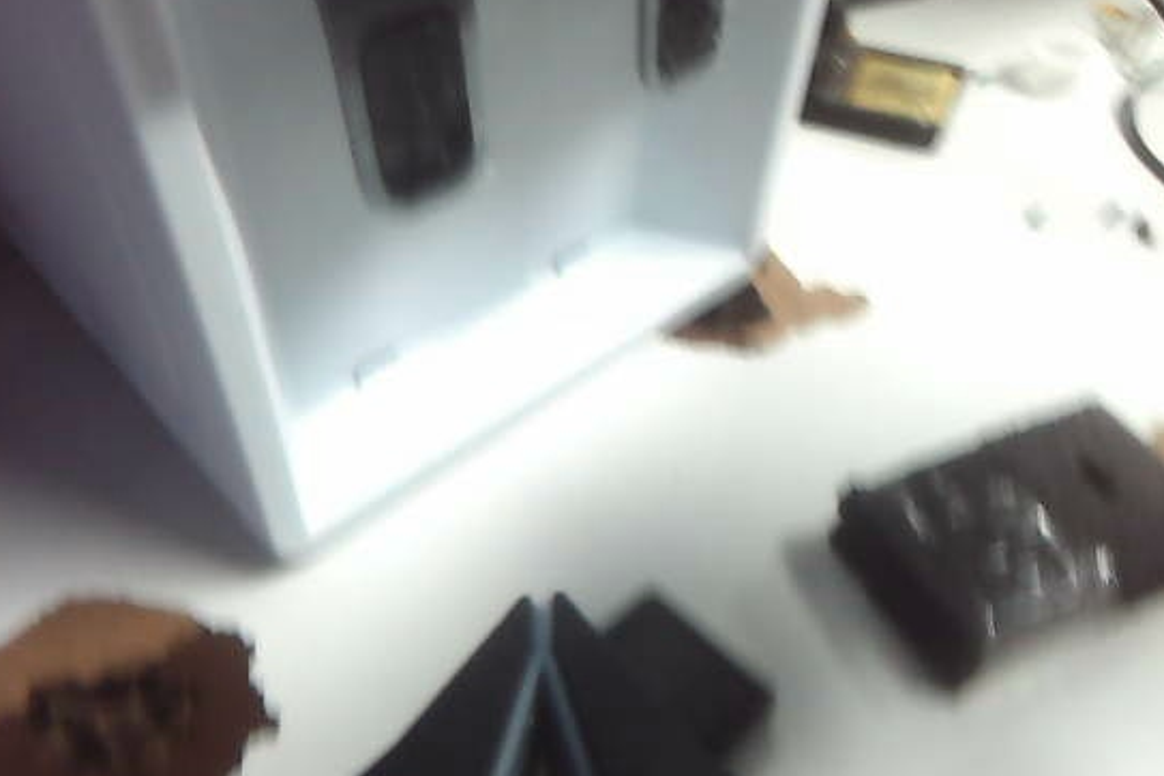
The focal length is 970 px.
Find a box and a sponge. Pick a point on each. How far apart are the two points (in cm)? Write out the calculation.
Box: pixel (697, 667), depth: about 29.3 cm
Sponge: pixel (1027, 536), depth: about 30.6 cm
Difference in the image plane: about 11.2 cm
Depth difference = 30.6 - 29.3 = 1.3 cm
Total distance = sqrt(difference in the image plane^2 + depth difference^2) = sqrt(11.2^2 + 1.3^2) = 11.3 cm
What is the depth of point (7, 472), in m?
0.383
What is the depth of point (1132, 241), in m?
0.462
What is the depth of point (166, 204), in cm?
23.3
